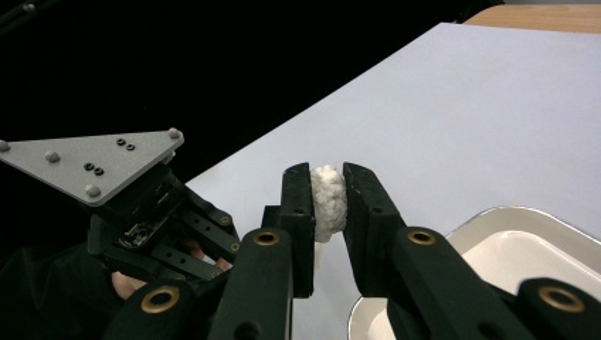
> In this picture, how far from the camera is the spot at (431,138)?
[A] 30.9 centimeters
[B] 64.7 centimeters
A
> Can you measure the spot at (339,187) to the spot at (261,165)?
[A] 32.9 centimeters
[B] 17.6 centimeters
A
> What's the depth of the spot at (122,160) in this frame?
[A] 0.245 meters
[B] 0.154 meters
B
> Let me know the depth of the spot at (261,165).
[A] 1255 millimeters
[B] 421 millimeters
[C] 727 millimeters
B
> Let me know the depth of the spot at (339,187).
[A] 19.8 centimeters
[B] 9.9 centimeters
B
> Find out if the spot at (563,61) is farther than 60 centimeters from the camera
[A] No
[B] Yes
A
